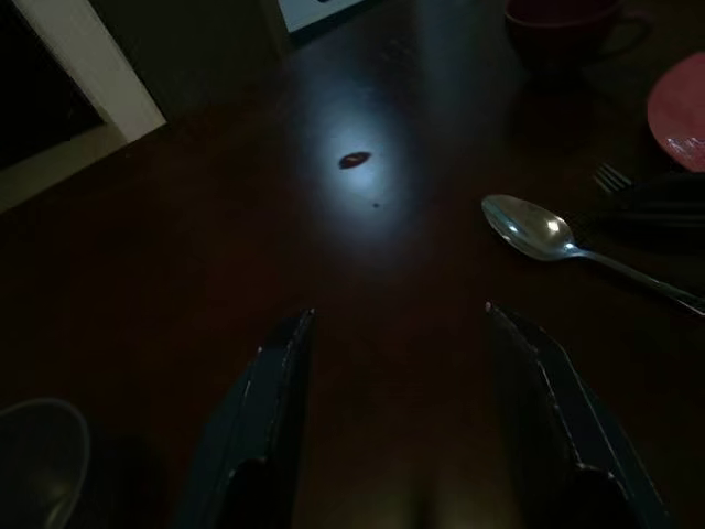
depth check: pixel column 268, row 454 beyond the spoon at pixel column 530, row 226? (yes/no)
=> no
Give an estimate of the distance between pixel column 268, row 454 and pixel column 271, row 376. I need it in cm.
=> about 1.6 centimetres
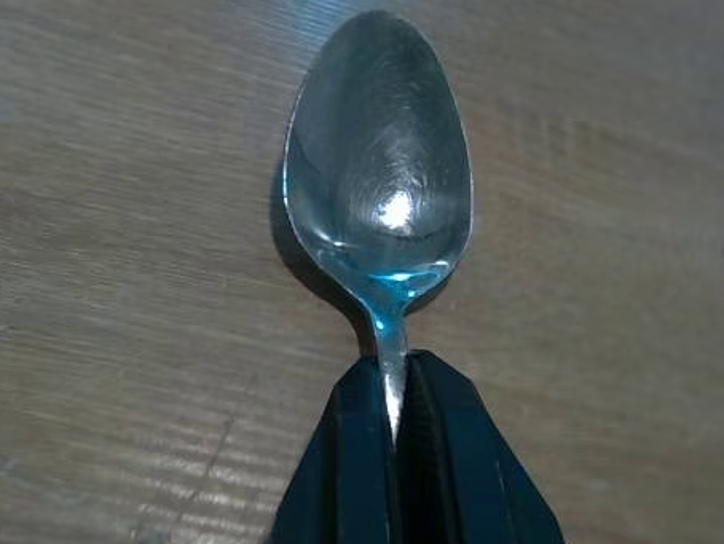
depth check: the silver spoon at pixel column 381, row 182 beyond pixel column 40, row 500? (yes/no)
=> yes
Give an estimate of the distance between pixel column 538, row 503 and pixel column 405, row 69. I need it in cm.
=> about 8.5 centimetres
